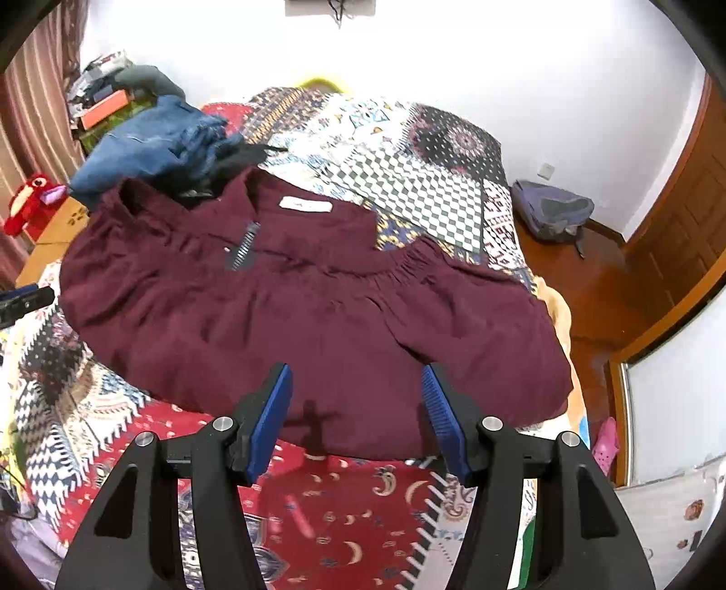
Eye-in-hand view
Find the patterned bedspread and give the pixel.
column 345, row 508

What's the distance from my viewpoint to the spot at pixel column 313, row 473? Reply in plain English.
Depth: 14.9 centimetres.

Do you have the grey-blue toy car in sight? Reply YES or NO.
NO

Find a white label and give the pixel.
column 305, row 205

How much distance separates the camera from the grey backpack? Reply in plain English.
101.9 centimetres.

